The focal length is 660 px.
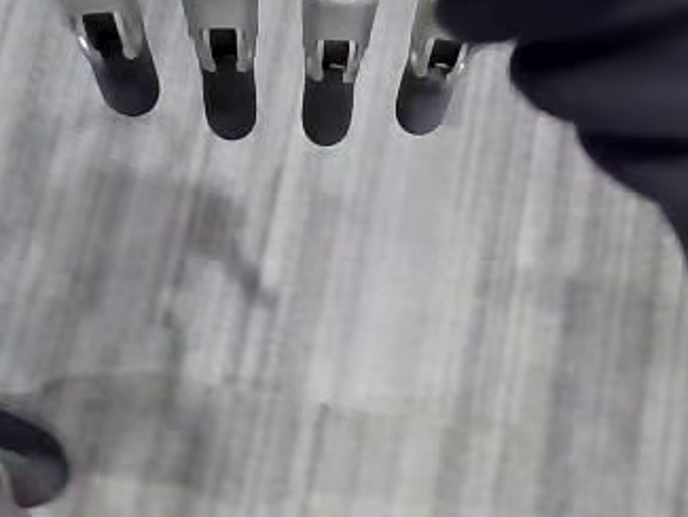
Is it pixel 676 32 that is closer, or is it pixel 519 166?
pixel 676 32

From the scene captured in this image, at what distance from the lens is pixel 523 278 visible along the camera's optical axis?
0.668 m

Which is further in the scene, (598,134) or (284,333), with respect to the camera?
(284,333)

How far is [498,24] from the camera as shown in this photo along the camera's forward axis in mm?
90

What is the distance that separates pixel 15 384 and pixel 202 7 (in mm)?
527

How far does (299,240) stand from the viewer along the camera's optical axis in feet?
2.044

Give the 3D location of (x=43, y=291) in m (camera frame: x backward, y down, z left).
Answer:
(-0.582, 0.029, 0.270)

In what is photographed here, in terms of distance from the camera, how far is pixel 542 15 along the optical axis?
0.087 m

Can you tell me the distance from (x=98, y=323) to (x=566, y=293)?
0.455 m

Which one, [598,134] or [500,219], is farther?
[500,219]

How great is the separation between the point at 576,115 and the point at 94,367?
22.17 inches

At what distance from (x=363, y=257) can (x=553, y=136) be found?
241mm

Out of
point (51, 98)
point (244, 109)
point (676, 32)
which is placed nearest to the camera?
point (676, 32)

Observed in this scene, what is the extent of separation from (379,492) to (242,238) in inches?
10.89

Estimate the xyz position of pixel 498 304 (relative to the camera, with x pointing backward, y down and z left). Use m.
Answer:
(-0.659, 0.045, -0.151)

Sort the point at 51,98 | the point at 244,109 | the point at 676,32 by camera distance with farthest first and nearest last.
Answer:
1. the point at 51,98
2. the point at 244,109
3. the point at 676,32

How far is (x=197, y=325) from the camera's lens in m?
0.611

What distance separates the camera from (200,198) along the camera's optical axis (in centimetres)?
60.4

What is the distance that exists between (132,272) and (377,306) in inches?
9.29

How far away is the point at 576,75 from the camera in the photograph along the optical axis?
96 millimetres

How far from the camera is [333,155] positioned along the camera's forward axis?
636mm

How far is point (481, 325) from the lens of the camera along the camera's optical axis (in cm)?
65.9

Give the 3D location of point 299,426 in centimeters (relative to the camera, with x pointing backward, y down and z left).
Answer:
(-62.0, 15.8, 4.3)
